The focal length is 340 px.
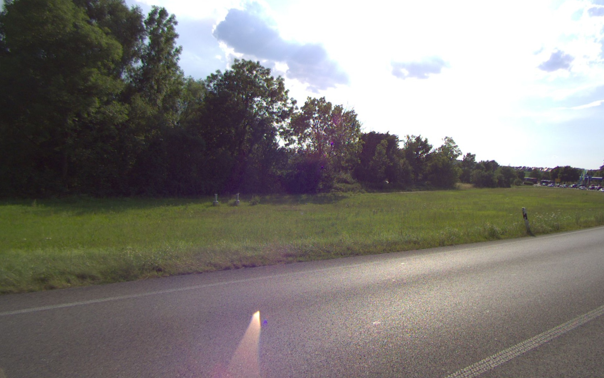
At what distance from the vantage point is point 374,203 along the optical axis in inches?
1155

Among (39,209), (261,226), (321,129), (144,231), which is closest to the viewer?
(144,231)

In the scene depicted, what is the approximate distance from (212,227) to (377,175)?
199ft

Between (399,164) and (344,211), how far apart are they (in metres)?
51.3

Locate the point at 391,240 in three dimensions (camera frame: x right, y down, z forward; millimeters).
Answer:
(2525, 1385, 9532)

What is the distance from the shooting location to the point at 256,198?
2852 cm

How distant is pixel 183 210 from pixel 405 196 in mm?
31051

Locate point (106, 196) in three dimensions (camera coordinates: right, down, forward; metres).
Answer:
(-15.86, 0.54, 27.93)

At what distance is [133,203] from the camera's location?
23.8 meters

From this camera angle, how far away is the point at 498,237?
36.6 feet

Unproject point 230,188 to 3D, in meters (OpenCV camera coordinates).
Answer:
(-7.75, -0.09, 37.19)

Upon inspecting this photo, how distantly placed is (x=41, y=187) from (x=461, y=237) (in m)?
29.1

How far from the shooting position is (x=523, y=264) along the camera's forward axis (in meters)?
6.88

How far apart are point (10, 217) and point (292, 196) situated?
73.8ft

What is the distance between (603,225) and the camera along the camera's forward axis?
15.2 m

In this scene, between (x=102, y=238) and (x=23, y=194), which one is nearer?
(x=102, y=238)

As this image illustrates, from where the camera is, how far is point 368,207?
89.7ft

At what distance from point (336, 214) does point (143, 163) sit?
64.9 ft

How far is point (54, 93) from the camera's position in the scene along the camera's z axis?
2472 cm

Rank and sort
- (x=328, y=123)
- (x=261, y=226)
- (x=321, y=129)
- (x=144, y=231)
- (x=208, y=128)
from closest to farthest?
1. (x=144, y=231)
2. (x=261, y=226)
3. (x=208, y=128)
4. (x=328, y=123)
5. (x=321, y=129)

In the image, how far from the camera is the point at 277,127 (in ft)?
147

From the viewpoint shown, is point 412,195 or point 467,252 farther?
point 412,195

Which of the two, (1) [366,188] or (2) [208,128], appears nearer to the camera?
(2) [208,128]
